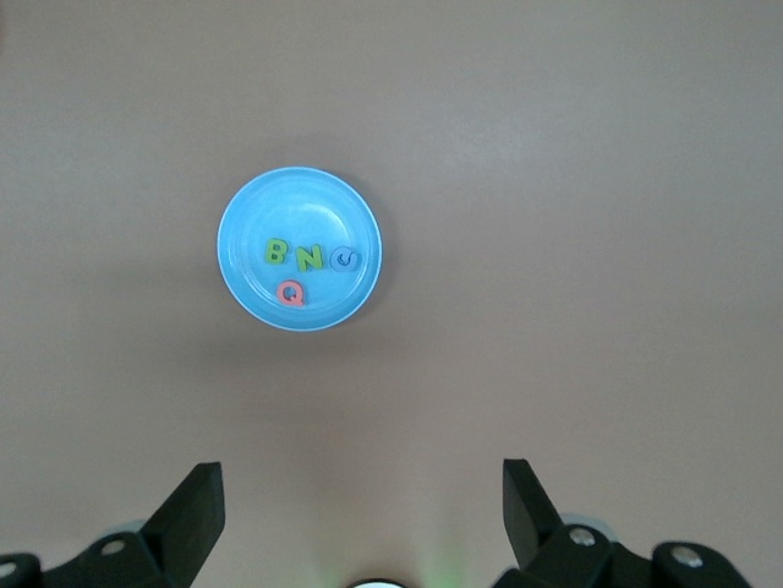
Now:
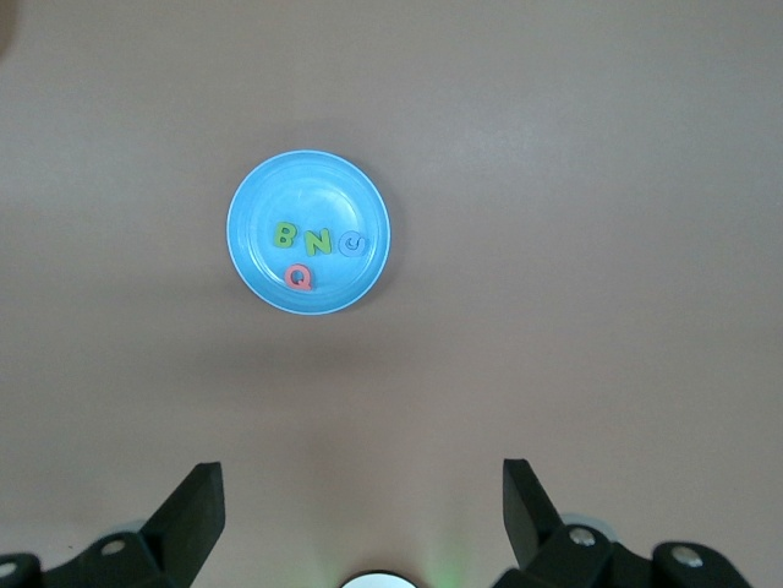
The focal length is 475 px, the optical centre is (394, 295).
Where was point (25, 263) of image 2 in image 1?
[15, 283]
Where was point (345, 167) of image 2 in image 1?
[335, 183]
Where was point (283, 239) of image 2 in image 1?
[274, 256]
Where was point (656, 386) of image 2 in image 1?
[648, 394]
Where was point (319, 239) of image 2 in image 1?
[311, 255]
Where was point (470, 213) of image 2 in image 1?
[461, 227]
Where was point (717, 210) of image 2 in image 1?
[708, 219]
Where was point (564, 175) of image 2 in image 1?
[555, 187]
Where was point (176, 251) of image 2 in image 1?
[168, 269]
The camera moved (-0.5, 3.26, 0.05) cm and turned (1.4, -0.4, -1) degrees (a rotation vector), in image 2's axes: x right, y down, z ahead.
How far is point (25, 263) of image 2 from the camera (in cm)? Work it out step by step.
Same point in image 1: (15, 283)
Lens distortion: small
With the camera's turn undone = (15, 283) rotated by (-1.4, 0.4, 1) degrees = (21, 288)
Parallax in y = 288 - 263 = 25 px
Pixels from centre = 288 - 295 = -7 px
Depth = (focal length * move down - pixels from centre * move ahead) / parallax = (475 * 3.26 - (-7) * 0.05) / 25 = (1548.5 - (-0.35)) / 25 = 1548.85 / 25 = 62.0 cm
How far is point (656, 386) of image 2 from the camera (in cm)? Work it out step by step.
Same point in image 1: (648, 394)
Lens distortion: small
With the camera's turn undone = (648, 394) rotated by (-1.4, 0.4, 1) degrees = (652, 411)
Parallax in y = 411 - 386 = 25 px
Pixels from centre = 411 - 295 = 116 px
Depth = (focal length * move down - pixels from centre * move ahead) / parallax = (475 * 3.26 - 116 * 0.05) / 25 = (1548.5 - 5.8) / 25 = 1542.7 / 25 = 61.7 cm
